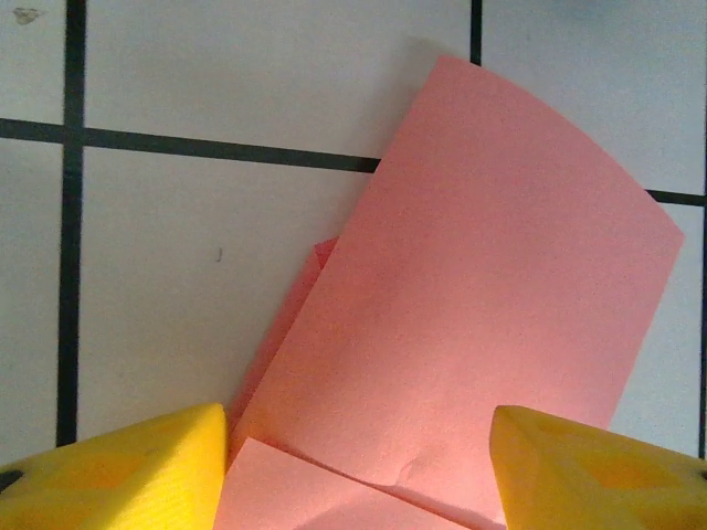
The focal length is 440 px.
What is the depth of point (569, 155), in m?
0.124
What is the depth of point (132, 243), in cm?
9.7
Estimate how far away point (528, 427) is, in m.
0.079
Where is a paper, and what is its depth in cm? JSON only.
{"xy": [497, 271], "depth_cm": 11.8}
